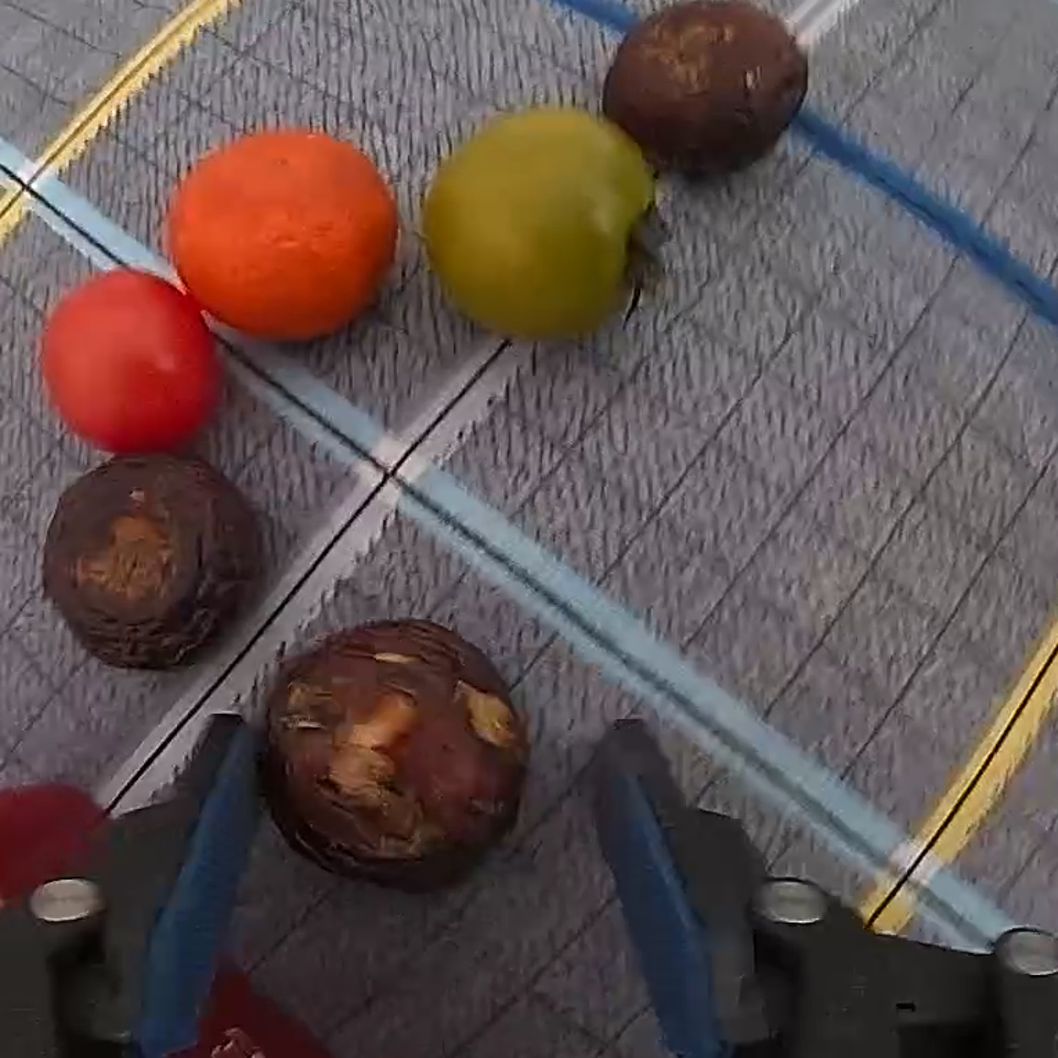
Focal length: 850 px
(1) Ignore everything else; how wide is the green fruit at x=531, y=213?
Options: 1.9 cm | 3.0 cm
Solution: 3.0 cm
(2) how far between the green fruit at x=531, y=213 and the orange at x=285, y=219
Options: 7.9 cm | 11.8 cm | 5.3 cm | 3.5 cm
Solution: 3.5 cm
